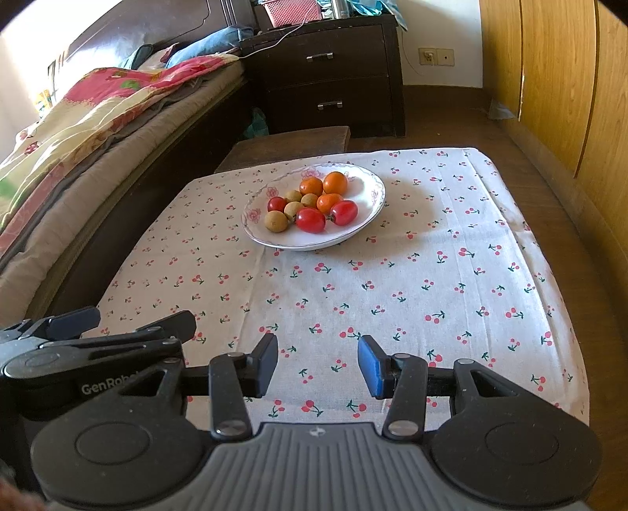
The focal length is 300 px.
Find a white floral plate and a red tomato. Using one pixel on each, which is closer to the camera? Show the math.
White floral plate: at (367, 190), depth ≈ 36.9 cm
Red tomato: at (343, 212), depth ≈ 33.3 cm
Compare the depths: 33.3 < 36.9
Closer to the camera: red tomato
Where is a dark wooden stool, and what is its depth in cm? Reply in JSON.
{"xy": [319, 140], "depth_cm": 55.1}
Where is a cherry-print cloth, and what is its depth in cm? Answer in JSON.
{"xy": [448, 277], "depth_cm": 27.6}
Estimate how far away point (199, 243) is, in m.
0.396
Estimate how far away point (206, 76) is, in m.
0.667
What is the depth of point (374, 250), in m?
0.321
